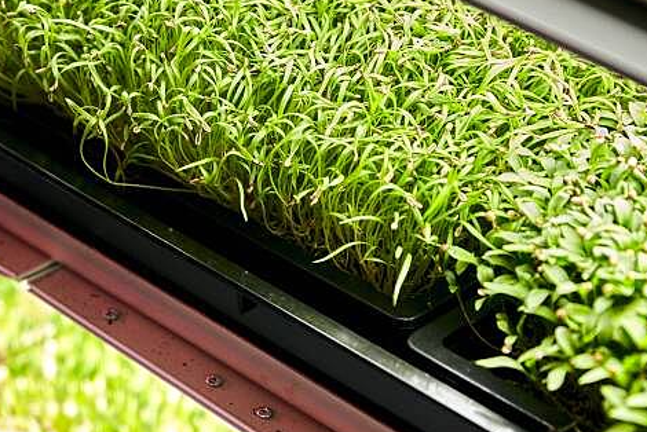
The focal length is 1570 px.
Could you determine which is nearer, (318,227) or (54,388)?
(318,227)

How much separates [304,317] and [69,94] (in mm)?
439

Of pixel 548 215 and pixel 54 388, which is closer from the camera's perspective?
pixel 548 215

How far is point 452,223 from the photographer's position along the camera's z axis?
1644mm

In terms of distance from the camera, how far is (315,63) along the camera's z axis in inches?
71.6

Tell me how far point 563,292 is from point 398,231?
22cm

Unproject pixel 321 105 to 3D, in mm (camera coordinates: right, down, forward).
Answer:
(-3, -123, 1758)

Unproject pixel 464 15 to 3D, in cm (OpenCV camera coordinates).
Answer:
(17, -25, 196)

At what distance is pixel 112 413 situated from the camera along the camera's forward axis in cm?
243

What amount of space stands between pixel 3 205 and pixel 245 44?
37 cm

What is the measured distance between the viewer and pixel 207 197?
180 centimetres

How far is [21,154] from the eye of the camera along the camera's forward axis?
6.12 ft

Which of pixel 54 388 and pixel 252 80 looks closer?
pixel 252 80

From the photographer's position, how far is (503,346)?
1595 millimetres

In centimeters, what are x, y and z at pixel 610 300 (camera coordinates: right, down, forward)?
(27, 8, 150)

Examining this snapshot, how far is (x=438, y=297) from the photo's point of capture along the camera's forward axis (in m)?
1.66

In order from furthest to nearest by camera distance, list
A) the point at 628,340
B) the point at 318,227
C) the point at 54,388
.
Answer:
the point at 54,388, the point at 318,227, the point at 628,340

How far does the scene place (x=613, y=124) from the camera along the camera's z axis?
1.78m

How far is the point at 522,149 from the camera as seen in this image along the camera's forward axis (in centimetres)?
170

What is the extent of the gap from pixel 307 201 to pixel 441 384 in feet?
0.91

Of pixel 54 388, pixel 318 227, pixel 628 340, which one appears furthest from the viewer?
pixel 54 388

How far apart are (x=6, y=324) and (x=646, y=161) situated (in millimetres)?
1360

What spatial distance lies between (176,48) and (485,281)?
1.62ft
